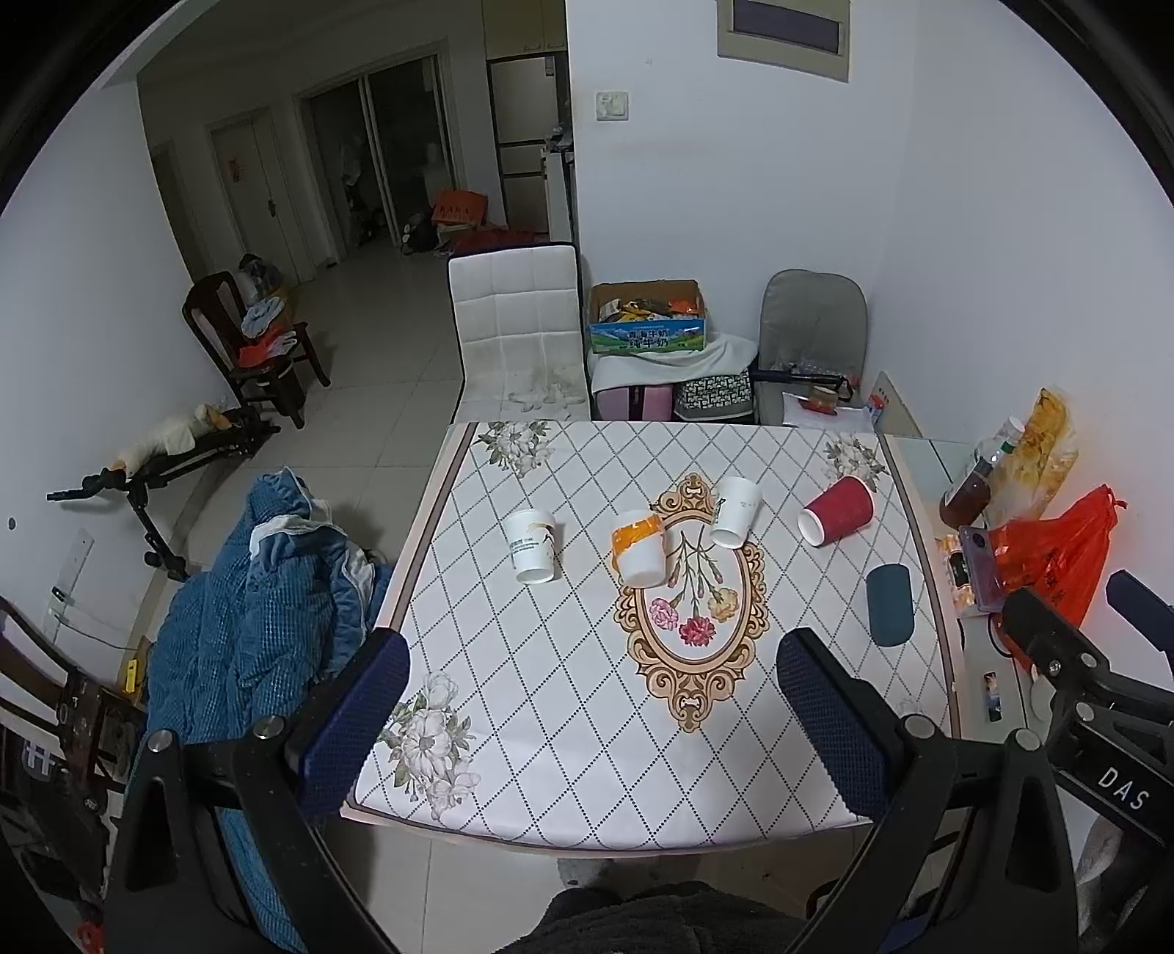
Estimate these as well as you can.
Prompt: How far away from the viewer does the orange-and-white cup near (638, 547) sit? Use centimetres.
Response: 58.6 cm

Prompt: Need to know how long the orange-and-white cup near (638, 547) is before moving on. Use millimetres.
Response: 103 mm

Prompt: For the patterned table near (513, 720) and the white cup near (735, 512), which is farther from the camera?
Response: the white cup

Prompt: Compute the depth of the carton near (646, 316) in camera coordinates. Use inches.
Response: 49.7 in

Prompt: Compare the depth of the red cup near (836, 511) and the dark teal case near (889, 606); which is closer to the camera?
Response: the dark teal case

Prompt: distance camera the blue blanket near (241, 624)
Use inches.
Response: 32.2 in

